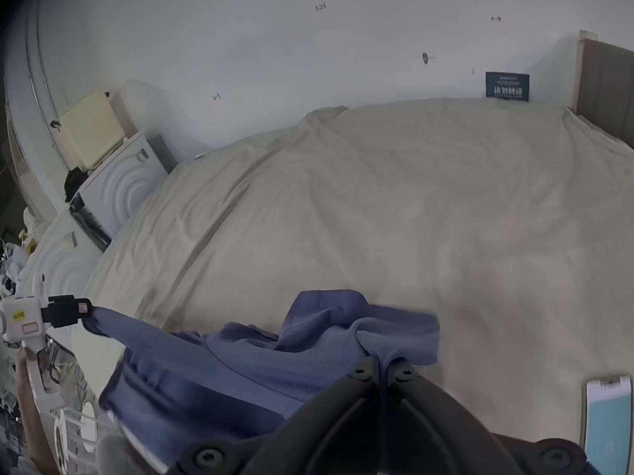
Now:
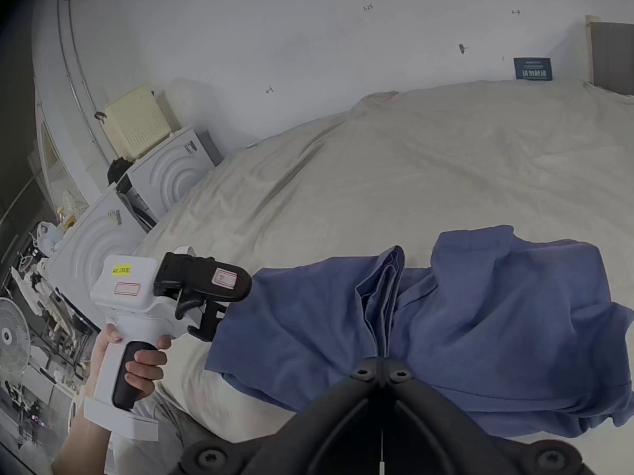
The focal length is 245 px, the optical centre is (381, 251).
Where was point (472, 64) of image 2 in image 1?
[436, 78]
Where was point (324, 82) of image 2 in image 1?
[272, 91]
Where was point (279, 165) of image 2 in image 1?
[206, 210]
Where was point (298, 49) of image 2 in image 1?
[246, 53]
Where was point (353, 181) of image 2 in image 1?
[257, 268]
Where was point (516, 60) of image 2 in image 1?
[489, 74]
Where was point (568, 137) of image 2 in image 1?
[516, 227]
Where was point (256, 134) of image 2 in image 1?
[207, 141]
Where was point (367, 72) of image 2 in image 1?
[318, 82]
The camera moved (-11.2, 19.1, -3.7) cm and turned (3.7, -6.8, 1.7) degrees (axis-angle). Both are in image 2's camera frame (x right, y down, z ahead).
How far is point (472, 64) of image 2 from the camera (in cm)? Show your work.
Same point in image 1: (436, 78)
Lens distortion: too large to triangulate
Estimated depth ≈ 80.7 cm
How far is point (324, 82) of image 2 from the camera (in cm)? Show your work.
Same point in image 1: (272, 91)
Lens distortion: too large to triangulate
Estimated depth ≈ 98.8 cm
